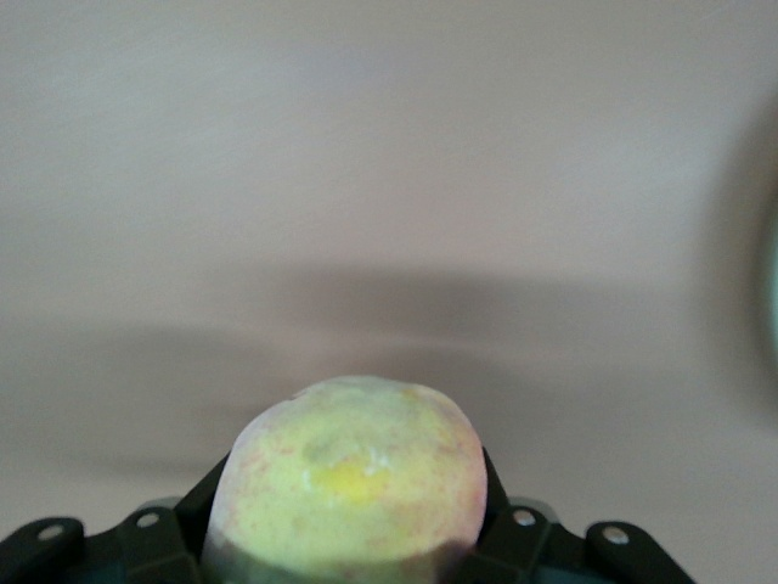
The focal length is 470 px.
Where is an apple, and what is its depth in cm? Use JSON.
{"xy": [355, 481], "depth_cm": 11.1}
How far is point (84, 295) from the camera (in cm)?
21.2
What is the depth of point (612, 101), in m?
0.220
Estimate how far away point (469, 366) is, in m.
0.236
